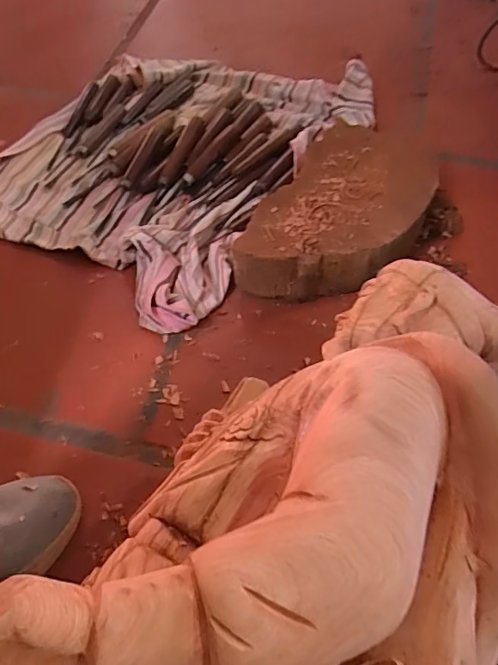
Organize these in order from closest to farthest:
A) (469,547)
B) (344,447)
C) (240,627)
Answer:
(240,627) < (344,447) < (469,547)

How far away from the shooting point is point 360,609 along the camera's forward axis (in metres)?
0.182

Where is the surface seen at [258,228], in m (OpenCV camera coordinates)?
(0.011, -0.116, 0.571)

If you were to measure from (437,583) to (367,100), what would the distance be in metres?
0.812

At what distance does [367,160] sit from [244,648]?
596 millimetres

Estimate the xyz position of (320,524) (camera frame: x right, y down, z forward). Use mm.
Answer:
(28, 74, 197)

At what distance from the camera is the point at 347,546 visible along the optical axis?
0.191 m

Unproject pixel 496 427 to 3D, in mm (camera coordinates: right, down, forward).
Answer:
(127, 49, 260)

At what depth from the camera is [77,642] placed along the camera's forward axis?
0.164m

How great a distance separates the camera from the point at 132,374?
0.549 metres

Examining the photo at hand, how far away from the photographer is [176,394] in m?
0.532

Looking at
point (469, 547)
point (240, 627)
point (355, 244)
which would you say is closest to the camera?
point (240, 627)

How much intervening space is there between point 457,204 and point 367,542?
631mm

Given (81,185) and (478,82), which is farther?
(478,82)

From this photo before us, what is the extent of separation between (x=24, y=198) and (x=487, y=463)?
667 millimetres

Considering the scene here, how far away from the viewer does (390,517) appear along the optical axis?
20.7 cm

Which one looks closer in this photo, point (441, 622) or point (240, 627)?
point (240, 627)

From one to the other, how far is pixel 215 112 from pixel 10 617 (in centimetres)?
75.4

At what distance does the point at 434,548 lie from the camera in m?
0.261

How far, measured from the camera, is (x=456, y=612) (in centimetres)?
24.4

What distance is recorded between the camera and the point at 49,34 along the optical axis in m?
0.996

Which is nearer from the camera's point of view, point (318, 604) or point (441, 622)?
point (318, 604)

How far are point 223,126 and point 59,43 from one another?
47.9cm
